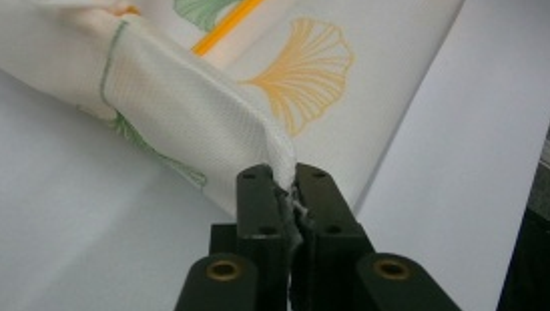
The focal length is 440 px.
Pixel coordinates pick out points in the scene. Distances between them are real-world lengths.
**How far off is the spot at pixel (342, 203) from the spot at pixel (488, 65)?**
169 millimetres.

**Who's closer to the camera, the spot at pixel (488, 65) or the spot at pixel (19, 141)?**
The spot at pixel (19, 141).

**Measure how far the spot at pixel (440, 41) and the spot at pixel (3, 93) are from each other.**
188 millimetres.

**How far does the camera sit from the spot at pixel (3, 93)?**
133 millimetres.

